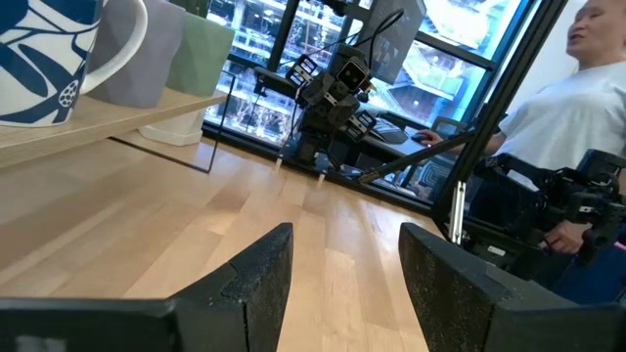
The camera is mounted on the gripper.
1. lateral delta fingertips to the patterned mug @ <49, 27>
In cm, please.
left 15.5
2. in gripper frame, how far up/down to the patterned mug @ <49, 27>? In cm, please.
up 7.5
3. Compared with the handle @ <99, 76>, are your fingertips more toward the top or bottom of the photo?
bottom
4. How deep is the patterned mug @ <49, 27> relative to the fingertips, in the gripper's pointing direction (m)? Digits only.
0.091
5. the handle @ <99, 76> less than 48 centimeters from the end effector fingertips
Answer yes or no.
yes
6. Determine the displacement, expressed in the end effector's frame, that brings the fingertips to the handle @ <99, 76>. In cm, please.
left 16.6, then up 4.8, then forward 13.9
